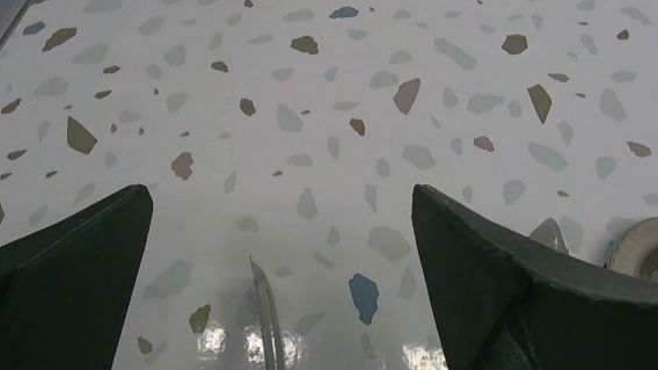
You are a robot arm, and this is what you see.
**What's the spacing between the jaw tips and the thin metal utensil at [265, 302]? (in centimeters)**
7.7 centimeters in a straight line.

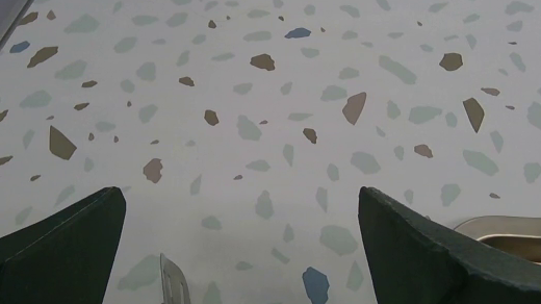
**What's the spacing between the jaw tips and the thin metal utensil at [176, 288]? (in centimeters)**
8.6 centimeters in a straight line.

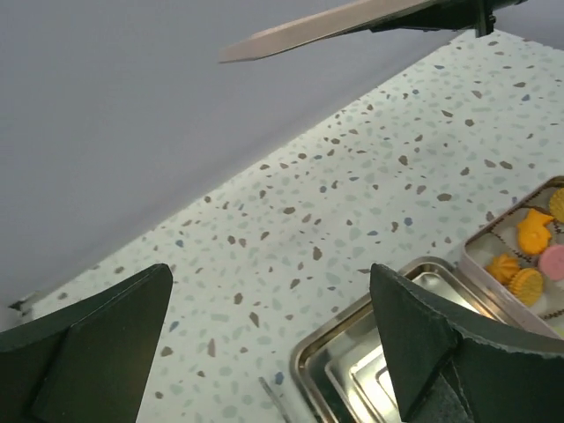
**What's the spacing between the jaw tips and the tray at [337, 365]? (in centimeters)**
34.0 centimeters in a straight line.

